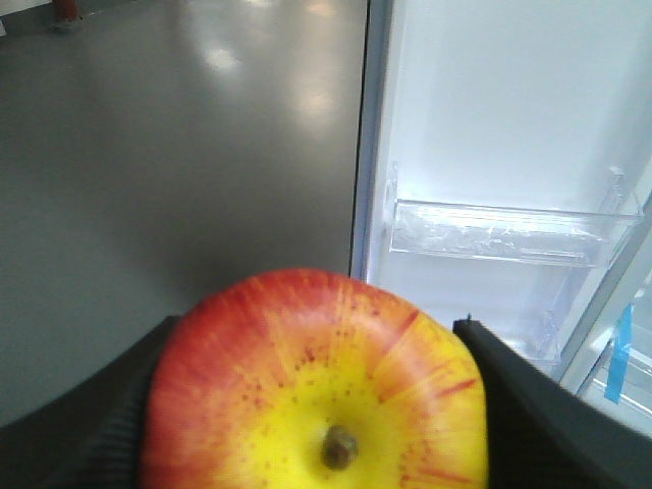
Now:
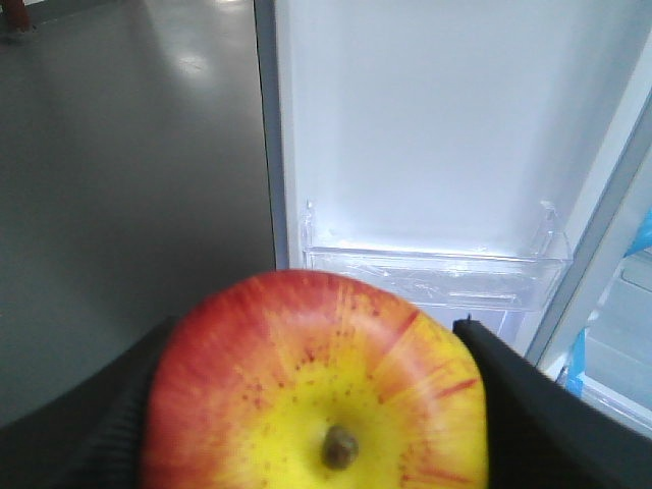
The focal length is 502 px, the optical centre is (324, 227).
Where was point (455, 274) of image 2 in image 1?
[527, 234]
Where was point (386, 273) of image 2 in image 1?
[465, 229]
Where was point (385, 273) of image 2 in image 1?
[465, 229]
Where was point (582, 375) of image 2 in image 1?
[628, 347]
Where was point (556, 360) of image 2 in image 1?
[603, 333]
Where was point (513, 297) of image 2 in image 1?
[580, 256]
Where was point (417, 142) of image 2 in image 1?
[502, 106]
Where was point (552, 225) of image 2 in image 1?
[621, 189]
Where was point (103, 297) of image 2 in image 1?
[155, 270]
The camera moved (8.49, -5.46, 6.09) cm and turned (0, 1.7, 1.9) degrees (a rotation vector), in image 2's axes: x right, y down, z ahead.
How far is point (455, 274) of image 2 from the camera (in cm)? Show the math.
In image 1: (527, 234)
Lens distortion: small
Corrected for the turn = (527, 234) rotated by (0, -1.7, -1.9) degrees = (510, 228)
Disparity in x = 510 - 455 = 55 px
Pixels from centre = 510 - 324 = 186 px
Depth = (focal length * move right - pixels from centre * move ahead) / disparity = (502 * 8.49 - 186 * 6.09) / 55 = (4261.98 - 1132.74) / 55 = 3129.24 / 55 = 56.9 cm
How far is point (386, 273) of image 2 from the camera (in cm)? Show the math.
In image 1: (465, 229)
Lens distortion: small
Corrected for the turn = (465, 229) rotated by (0, -1.7, -1.9) degrees = (449, 225)
Disparity in x = 449 - 386 = 63 px
Pixels from centre = 449 - 324 = 125 px
Depth = (focal length * move right - pixels from centre * move ahead) / disparity = (502 * 8.49 - 125 * 6.09) / 63 = (4261.98 - 761.25) / 63 = 3500.73 / 63 = 55.6 cm
